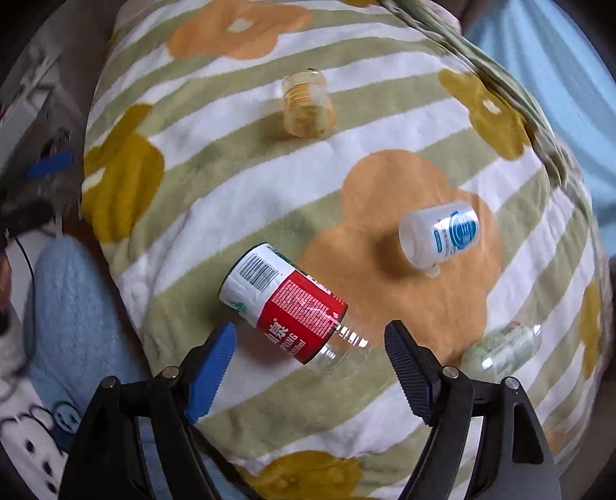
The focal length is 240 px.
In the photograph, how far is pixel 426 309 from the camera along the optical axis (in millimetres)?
218

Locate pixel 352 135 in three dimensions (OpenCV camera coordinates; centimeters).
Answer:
(5.2, -15.1, 24.8)

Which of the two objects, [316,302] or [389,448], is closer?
[316,302]

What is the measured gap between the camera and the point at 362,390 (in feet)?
0.642

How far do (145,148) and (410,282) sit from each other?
0.340 metres

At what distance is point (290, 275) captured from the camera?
0.159 m

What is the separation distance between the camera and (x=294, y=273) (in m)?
0.162

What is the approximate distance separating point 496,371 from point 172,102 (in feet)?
1.637

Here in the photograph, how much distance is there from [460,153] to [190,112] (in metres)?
0.369

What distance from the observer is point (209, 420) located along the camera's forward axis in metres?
0.183

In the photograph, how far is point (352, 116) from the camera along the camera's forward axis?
254 mm

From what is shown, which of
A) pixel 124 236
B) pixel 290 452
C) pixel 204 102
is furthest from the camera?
pixel 204 102

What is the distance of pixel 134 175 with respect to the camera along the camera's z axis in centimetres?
20.7

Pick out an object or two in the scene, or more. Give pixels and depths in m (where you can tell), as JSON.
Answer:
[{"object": "flowered blanket", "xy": [239, 181], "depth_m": 0.219}, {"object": "red-and-white labelled clear cup", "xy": [287, 304]}]

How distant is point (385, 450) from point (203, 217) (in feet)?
0.989

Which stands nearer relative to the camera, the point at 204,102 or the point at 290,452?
the point at 290,452

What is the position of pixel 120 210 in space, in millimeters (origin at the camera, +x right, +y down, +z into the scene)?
(-211, -58, 200)

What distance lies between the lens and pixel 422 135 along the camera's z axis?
26.1cm
